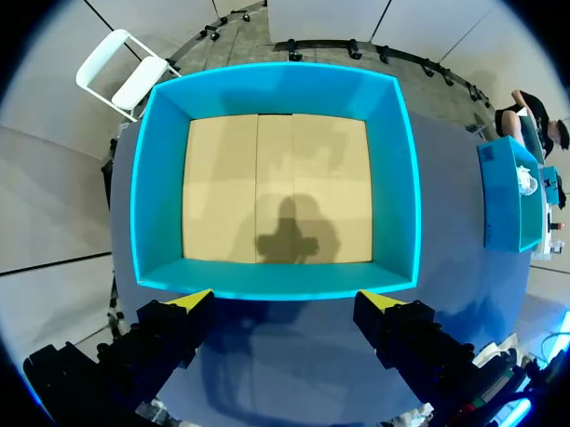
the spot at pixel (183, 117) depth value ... 0.31 m
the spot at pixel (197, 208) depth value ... 0.34 m
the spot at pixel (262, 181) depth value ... 0.34 m
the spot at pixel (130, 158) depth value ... 0.35 m
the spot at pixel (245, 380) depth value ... 0.33 m
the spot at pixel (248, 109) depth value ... 0.32 m
